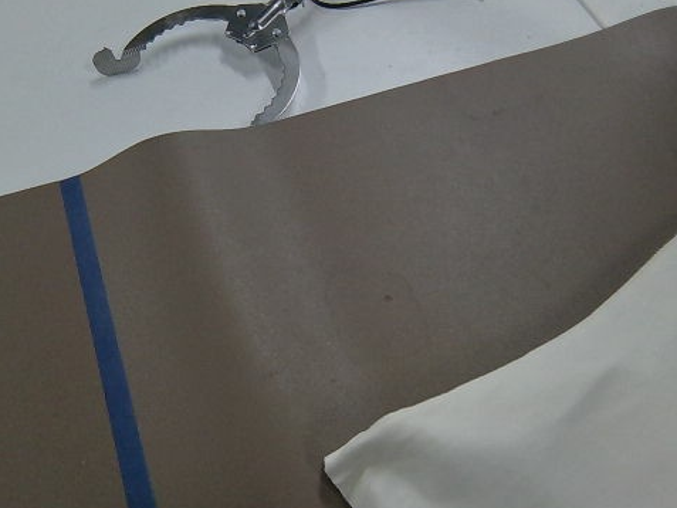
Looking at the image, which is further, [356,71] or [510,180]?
[356,71]

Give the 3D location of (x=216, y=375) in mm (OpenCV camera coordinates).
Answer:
(-51, 50, 270)

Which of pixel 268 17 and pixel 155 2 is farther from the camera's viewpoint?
pixel 155 2

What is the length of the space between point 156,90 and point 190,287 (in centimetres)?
26.1

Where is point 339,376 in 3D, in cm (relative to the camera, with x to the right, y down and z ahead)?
(0.1, 5.1, 27.1)

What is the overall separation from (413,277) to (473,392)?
2.32 inches

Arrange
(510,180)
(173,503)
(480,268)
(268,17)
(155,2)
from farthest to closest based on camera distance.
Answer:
(155,2)
(268,17)
(510,180)
(480,268)
(173,503)

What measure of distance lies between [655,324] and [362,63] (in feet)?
1.045

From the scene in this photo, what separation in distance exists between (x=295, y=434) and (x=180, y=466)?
4.6 centimetres

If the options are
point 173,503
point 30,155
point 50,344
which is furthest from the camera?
point 30,155

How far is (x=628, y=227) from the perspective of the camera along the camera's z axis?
0.313 m

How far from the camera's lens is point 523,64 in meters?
0.369

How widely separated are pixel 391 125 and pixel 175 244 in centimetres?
12.6

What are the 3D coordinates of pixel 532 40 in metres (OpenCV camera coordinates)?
(0.154, -0.169, 0.538)

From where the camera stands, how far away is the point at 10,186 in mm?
451

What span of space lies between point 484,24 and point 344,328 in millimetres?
361

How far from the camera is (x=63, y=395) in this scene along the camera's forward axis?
0.866 ft

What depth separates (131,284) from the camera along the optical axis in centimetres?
29.2

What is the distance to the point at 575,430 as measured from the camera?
0.852 feet

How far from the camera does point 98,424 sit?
25.7 cm

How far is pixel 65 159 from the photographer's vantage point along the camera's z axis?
0.464 m

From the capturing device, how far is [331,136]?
0.340m
